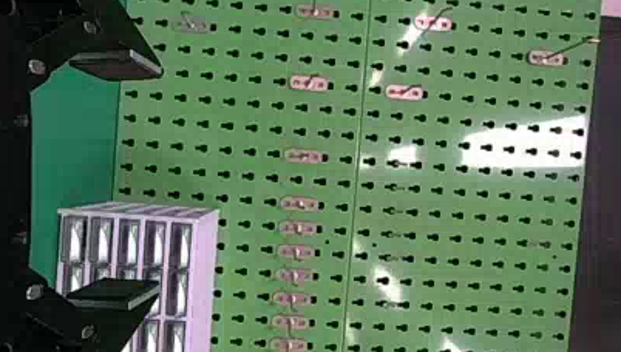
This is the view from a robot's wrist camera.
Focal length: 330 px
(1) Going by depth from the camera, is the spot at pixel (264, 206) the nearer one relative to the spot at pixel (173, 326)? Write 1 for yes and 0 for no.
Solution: 0
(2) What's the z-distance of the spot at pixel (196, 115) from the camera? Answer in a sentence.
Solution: The spot at pixel (196, 115) lies at roughly 68.6 centimeters from the camera.
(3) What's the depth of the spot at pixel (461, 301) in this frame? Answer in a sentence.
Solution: Judging by eye, the spot at pixel (461, 301) is 71.6 centimeters from the camera.
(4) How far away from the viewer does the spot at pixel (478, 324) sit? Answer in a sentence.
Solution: The spot at pixel (478, 324) lies at roughly 71.8 centimeters from the camera.
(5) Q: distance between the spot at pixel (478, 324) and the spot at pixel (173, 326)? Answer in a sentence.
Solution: The 3D distance between the spot at pixel (478, 324) and the spot at pixel (173, 326) comes to 62.0 centimeters.
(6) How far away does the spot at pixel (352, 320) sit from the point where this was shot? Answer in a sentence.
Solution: The spot at pixel (352, 320) has a depth from the camera of 70.6 centimeters.
